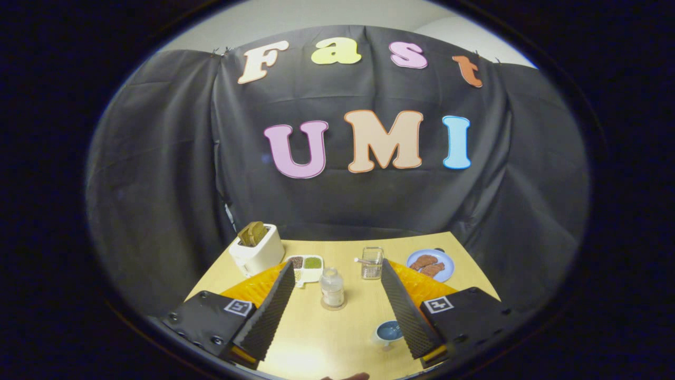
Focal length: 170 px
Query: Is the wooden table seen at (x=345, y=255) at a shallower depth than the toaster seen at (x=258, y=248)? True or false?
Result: False
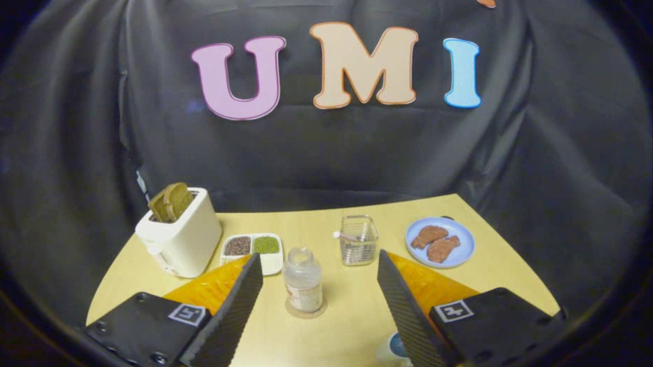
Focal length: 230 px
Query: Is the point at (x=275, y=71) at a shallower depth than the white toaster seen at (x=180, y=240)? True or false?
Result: False
